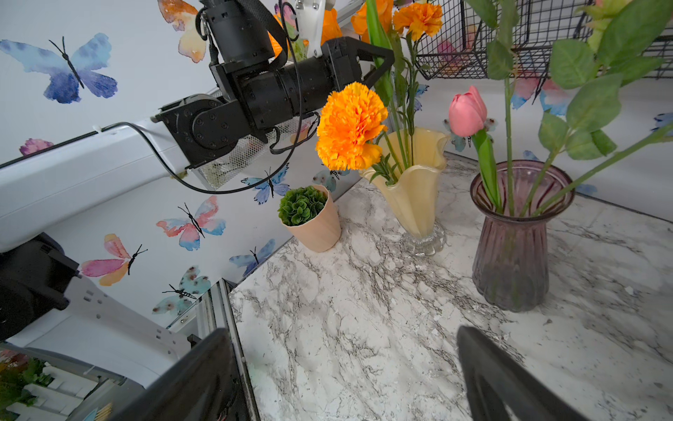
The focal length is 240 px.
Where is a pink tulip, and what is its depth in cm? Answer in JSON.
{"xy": [468, 114], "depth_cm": 24.0}
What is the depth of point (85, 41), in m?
0.414
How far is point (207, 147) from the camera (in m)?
0.235
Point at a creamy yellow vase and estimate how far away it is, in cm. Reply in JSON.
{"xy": [410, 196], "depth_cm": 37.6}
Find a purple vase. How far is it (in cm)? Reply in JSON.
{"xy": [510, 271], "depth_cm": 31.7}
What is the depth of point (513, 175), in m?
0.300
